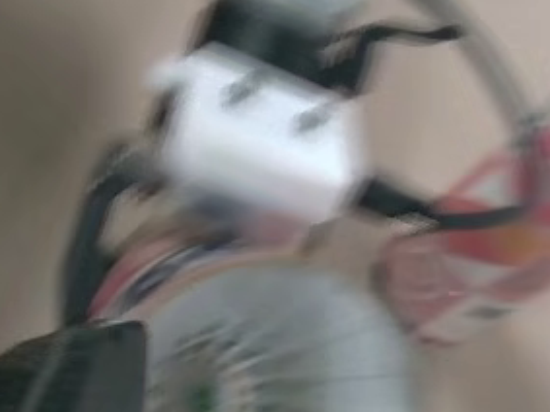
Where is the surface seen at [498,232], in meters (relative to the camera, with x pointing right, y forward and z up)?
(0.092, 0.307, -0.011)

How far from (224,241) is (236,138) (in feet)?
0.124

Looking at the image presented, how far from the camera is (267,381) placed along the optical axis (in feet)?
0.999

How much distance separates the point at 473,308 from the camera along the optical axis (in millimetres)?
339

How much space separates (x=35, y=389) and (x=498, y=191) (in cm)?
26.0

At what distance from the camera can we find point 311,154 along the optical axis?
214 mm

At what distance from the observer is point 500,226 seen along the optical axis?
30.3cm

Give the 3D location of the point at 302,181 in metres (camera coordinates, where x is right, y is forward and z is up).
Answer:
(0.008, 0.211, 0.006)

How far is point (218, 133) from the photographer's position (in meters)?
0.205

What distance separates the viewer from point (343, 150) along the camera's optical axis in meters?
0.221

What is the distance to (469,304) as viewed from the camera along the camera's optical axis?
338 millimetres

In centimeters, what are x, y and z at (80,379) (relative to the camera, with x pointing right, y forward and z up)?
(-1.9, 7.4, -1.7)

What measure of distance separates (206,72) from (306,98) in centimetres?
3.1

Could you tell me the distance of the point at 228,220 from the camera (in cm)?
22.2

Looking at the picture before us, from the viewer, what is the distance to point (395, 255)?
1.183ft
